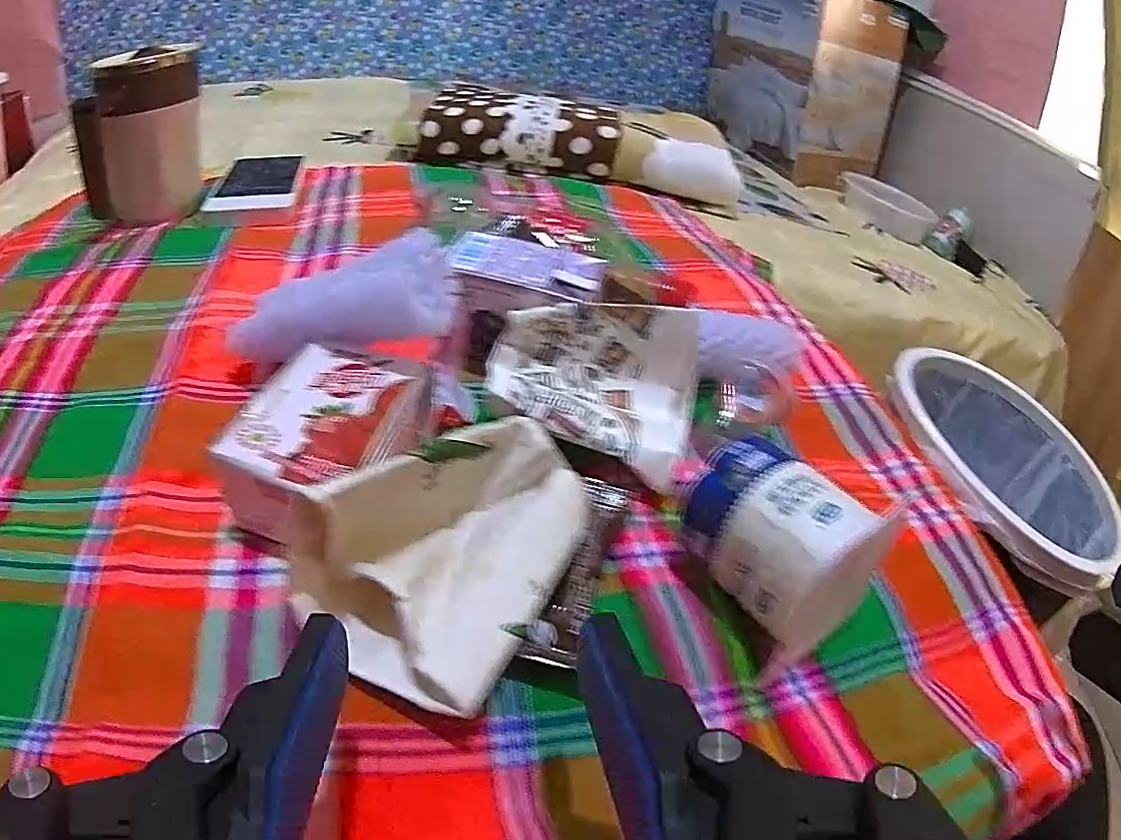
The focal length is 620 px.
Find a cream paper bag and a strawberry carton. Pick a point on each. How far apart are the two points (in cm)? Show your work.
Cream paper bag: at (463, 556), depth: about 17.3 cm
Strawberry carton: at (325, 426), depth: about 19.4 cm
Offset in the image plane: about 5.9 cm
Depth offset = 19.4 - 17.3 = 2.1 cm
Distance = sqrt(offset in the image plane^2 + depth offset^2) = sqrt(5.9^2 + 2.1^2) = 6.3 cm
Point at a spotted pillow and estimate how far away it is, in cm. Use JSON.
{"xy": [525, 130], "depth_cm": 75.0}
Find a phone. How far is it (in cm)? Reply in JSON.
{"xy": [260, 181], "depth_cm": 43.2}
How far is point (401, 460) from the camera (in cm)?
16.1
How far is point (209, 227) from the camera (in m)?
0.375
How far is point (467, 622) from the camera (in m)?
0.160
